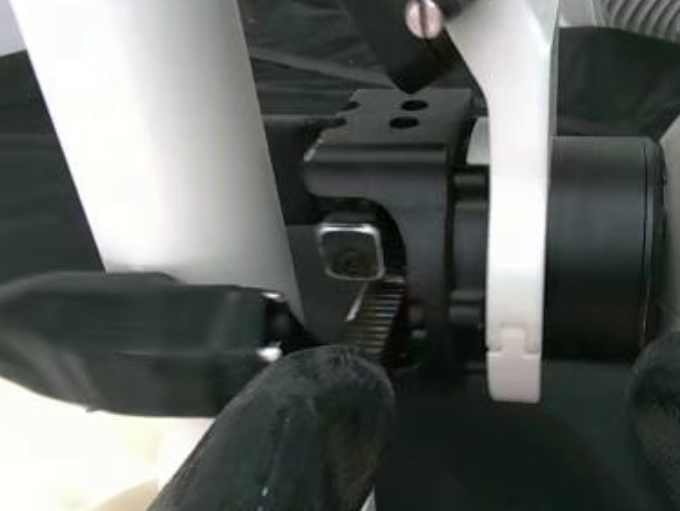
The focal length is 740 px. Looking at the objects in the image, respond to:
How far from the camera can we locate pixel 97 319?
0.412 feet

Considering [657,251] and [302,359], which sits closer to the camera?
[302,359]

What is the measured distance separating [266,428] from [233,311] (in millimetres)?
49

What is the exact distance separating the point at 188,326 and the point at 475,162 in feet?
0.19

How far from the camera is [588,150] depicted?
132 millimetres

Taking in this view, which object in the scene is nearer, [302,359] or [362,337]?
[302,359]

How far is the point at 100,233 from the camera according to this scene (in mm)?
138

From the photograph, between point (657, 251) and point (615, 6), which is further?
point (615, 6)

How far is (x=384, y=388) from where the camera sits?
0.321ft

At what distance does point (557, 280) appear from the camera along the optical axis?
127 mm

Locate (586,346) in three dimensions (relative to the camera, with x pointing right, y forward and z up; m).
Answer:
(0.046, 0.133, -0.017)

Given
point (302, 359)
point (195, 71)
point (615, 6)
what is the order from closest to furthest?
1. point (302, 359)
2. point (195, 71)
3. point (615, 6)

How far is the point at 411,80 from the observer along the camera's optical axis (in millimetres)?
124

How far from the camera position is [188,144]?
0.415 feet

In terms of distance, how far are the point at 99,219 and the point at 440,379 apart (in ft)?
0.23

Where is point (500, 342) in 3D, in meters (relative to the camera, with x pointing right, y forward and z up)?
(0.029, 0.132, -0.016)

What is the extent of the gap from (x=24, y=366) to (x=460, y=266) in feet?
0.25

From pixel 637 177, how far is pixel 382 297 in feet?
0.17

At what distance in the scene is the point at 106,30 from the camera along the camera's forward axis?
11.7 cm

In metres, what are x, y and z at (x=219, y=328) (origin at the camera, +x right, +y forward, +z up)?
(-0.019, 0.118, -0.012)

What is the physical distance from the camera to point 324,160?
0.14 metres

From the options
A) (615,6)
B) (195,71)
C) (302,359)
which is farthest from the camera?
(615,6)

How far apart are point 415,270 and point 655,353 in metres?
0.05
